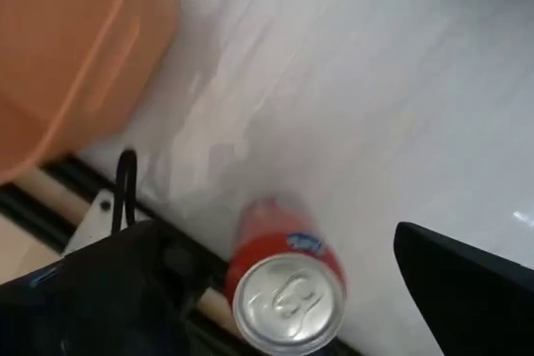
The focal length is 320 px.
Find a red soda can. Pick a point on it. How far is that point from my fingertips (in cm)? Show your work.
Where the fingertips would meet: pixel (266, 237), depth: about 11.0 cm
Red soda can: pixel (286, 287), depth: about 15.4 cm
Forward = object depth - fingertip depth = 15.4 - 11.0 = 4.4 cm
Right of the fingertips: about 1.3 cm
Down from the fingertips: about 3.2 cm
Total distance = sqrt(forward^2 + right^2 + down^2) = sqrt(4.4^2 + 1.3^2 + 3.2^2) = 5.6 cm
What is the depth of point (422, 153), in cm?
25.8
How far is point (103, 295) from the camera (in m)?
0.075
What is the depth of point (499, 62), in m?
0.243
